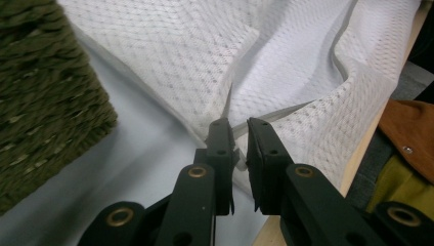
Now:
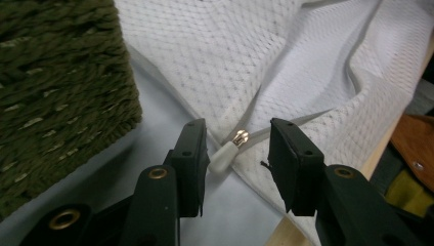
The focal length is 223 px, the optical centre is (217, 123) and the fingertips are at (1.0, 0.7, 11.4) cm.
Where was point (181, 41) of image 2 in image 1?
[154, 37]
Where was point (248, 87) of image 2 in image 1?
[226, 79]
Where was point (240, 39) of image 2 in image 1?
[215, 29]
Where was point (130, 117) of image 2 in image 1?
[102, 122]
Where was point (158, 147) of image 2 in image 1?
[136, 150]
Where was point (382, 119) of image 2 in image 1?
[369, 106]
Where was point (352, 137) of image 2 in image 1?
[340, 127]
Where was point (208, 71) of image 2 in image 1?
[184, 65]
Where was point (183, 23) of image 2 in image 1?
[156, 17]
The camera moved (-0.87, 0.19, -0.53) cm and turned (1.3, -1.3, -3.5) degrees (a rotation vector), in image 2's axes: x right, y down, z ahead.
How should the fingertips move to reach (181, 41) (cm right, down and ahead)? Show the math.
Match in image 1: (154, 37)
Lens distortion: small
Without the rotation = (154, 37) rotated by (-1.3, 1.3, 3.5) degrees = (165, 40)
Disparity in x = 165 - 181 = -16 px
Pixels from centre = 165 - 217 = -52 px
Depth = (focal length * move right - pixels from centre * move ahead) / disparity = (223 * (-0.87) - (-52) * (-0.53)) / (-16) = (-194.01 - 27.56) / (-16) = -221.57 / (-16) = 13.8 cm
Right of the camera = (x - centre x) * depth / focal length = (181 - 217) * 13.8 / 223 = -2.2 cm
Down from the camera = (y - centre y) * depth / focal length = (41 - 123) * 13.8 / 223 = -5.1 cm
From the fingertips = (right, down, depth) - fingertips = (-2.2, -5.1, 13.8) - (1.0, 0.7, 11.4) = (-3.2, -5.8, 2.4) cm
Between the fingers? no
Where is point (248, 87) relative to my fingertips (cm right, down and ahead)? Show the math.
Match in image 1: (226, 79)
Lens distortion: small
Without the rotation = (226, 79) rotated by (-1.3, 1.3, 3.5) degrees = (234, 85)
Disparity in x = 234 - 248 = -14 px
Pixels from centre = 234 - 217 = 17 px
Depth = (focal length * move right - pixels from centre * move ahead) / disparity = (223 * (-0.87) - 17 * (-0.53)) / (-14) = (-194.01 - (-9.01)) / (-14) = -185 / (-14) = 13.2 cm
Right of the camera = (x - centre x) * depth / focal length = (248 - 217) * 13.2 / 223 = 1.8 cm
Down from the camera = (y - centre y) * depth / focal length = (87 - 123) * 13.2 / 223 = -2.1 cm
From the fingertips = (right, down, depth) - fingertips = (1.8, -2.1, 13.2) - (1.0, 0.7, 11.4) = (0.8, -2.8, 1.8) cm
Between the fingers? no
